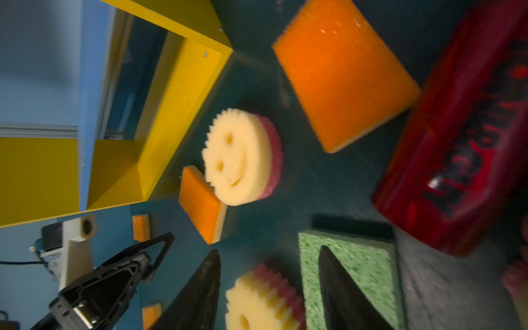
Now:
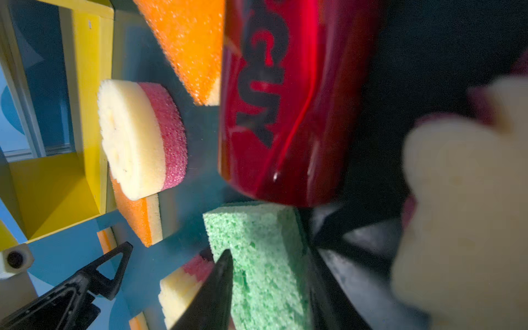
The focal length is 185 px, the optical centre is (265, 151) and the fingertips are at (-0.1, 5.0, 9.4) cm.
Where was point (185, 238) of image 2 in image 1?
[250, 246]
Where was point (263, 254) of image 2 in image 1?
[366, 279]
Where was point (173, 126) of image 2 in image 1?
[278, 155]
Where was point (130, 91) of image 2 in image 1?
[256, 123]
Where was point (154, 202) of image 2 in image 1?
[224, 207]
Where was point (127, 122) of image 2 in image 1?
[253, 147]
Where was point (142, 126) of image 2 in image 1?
[263, 152]
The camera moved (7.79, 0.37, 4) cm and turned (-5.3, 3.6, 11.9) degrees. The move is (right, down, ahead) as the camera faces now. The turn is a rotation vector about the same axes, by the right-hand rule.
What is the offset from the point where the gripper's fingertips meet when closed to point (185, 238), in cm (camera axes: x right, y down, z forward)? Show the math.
In image 1: (250, 246)
Lens distortion: small
Without the rotation = (250, 246) rotated by (5.3, -3.6, -11.9) degrees = (257, 228)
Parallax in x = 257 − 185 = 72 px
Pixels from centre = 257 − 265 = -8 px
Depth = (focal length × move right − pixels from centre × move ahead) ÷ parallax = (185 × 7.79 − (-8) × 4) ÷ 72 = (1441.15 − (-32)) ÷ 72 = 1473.15 ÷ 72 = 20.5 cm
Right of the camera ≈ -8.8 cm
Down from the camera ≈ 9.1 cm
Offset = (right, down, depth) − fingertips = (-8.8, 9.1, 20.5) − (-0.1, 5.0, 9.4) = (-8.7, 4.1, 11.1) cm
Between the fingers? no
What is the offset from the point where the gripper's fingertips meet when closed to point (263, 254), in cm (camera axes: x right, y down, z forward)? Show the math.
In image 1: (366, 279)
Lens distortion: small
Without the rotation = (366, 279) rotated by (5.3, -3.6, -11.9) degrees = (367, 232)
Parallax in x = 367 − 263 = 104 px
Pixels from centre = 367 − 265 = 102 px
Depth = (focal length × move right − pixels from centre × move ahead) ÷ parallax = (185 × 7.79 − 102 × 4) ÷ 104 = (1441.15 − 408) ÷ 104 = 1033.15 ÷ 104 = 9.9 cm
Right of the camera ≈ -0.1 cm
Down from the camera ≈ 5.2 cm
Offset = (right, down, depth) − fingertips = (-0.1, 5.2, 9.9) − (-0.1, 5.0, 9.4) = (0.0, 0.2, 0.5) cm
Between the fingers? yes
